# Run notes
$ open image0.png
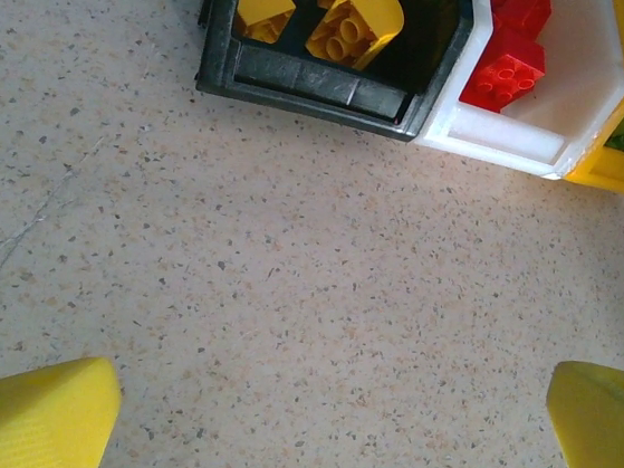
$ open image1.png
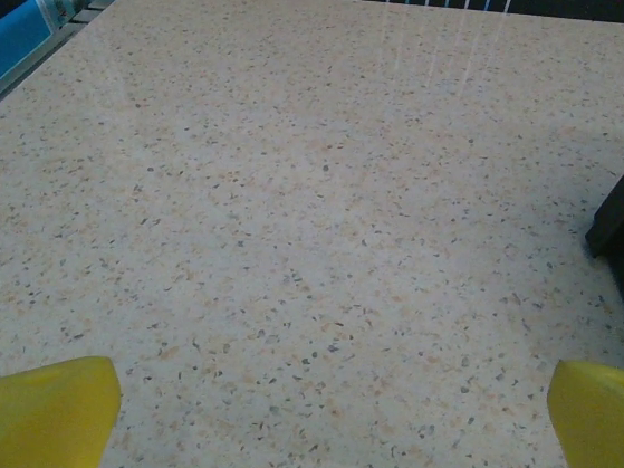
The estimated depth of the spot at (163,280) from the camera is 200 millimeters.
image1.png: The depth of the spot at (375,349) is 179 millimeters.
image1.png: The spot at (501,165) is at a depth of 252 millimeters.
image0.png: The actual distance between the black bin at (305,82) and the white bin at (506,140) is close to 131 millimeters.
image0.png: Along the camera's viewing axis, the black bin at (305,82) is 208 millimeters out.
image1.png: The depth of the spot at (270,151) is 260 millimeters.
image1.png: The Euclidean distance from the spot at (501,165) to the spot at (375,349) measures 143 millimeters.
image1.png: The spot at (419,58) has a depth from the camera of 334 millimeters.
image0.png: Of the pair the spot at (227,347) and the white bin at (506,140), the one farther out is the white bin at (506,140).
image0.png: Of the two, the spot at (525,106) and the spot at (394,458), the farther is the spot at (525,106).
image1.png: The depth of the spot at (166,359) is 176 millimeters.
